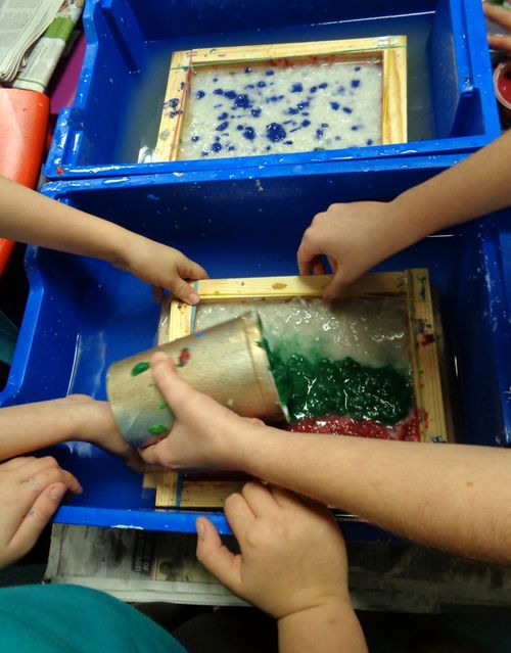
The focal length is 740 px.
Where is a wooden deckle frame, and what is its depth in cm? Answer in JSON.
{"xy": [313, 286], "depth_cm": 73.4}
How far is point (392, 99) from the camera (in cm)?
82.1
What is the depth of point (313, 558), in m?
0.589
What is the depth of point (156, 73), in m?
0.933
